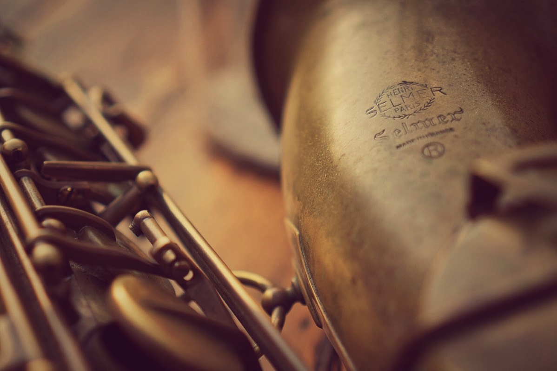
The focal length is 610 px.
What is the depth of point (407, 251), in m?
0.14
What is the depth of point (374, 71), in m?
0.19
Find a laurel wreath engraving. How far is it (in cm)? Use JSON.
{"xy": [411, 114], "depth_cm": 16.8}
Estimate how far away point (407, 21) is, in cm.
19.8
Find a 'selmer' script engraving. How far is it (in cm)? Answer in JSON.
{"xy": [421, 129], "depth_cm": 16.3}
